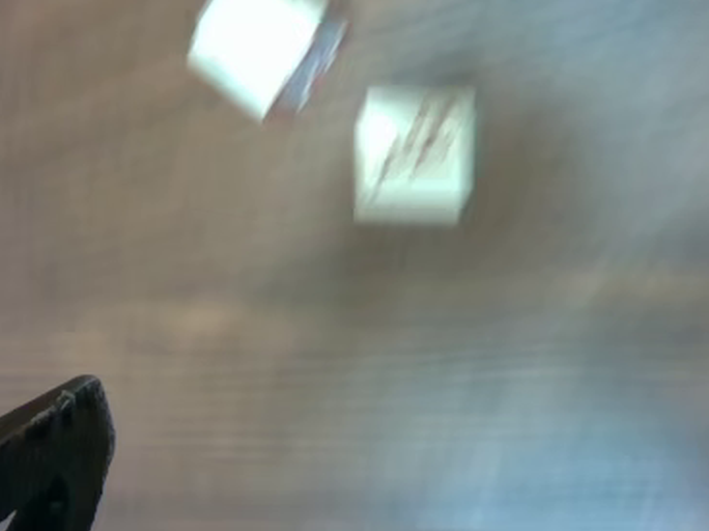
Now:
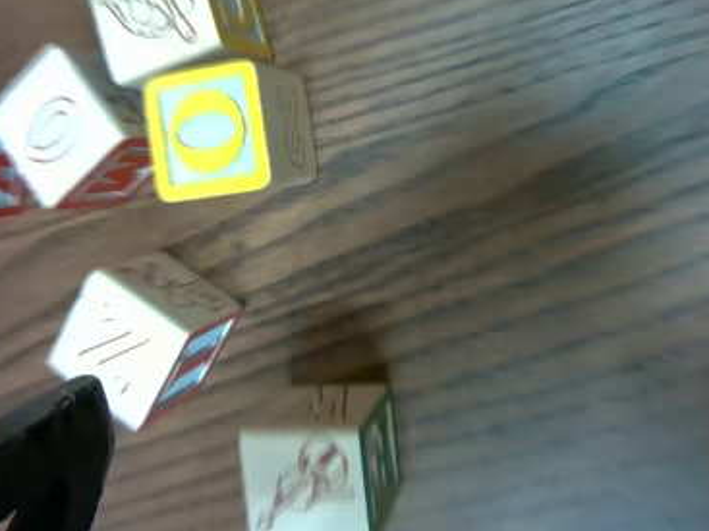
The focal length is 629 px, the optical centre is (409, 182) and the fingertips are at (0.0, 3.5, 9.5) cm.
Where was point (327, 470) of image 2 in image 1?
[439, 129]
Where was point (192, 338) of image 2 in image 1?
[320, 27]
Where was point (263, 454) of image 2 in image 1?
[384, 113]
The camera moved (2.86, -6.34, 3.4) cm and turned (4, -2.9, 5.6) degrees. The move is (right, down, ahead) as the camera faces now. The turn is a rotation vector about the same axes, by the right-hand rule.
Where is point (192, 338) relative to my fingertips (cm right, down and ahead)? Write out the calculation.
Same point in image 1: (320, 27)
Lens distortion: small
With the camera's turn undone = (320, 27) rotated by (-4, 2.9, -5.6) degrees = (341, 81)
Disparity in y = 81 - 338 = -257 px
Pixels from centre = 81 - 182 = -101 px
Depth = (focal length * move down - pixels from centre * move ahead) / disparity = (629 * (-6.34) - (-101) * 3.4) / (-257) = (-3987.86 - (-343.4)) / (-257) = -3644.46 / (-257) = 14.2 cm
Right of the camera = (x - centre x) * depth / focal length = (192 - 409) * 14.2 / 629 = -4.9 cm
Down from the camera = (y - centre y) * depth / focal length = (338 - 182) * 14.2 / 629 = 3.5 cm
Offset = (right, down, depth) - fingertips = (-4.9, 3.5, 14.2) - (0.0, 3.5, 9.5) = (-4.9, 0.0, 4.7) cm
If I closed now, would that point be between the fingertips? no
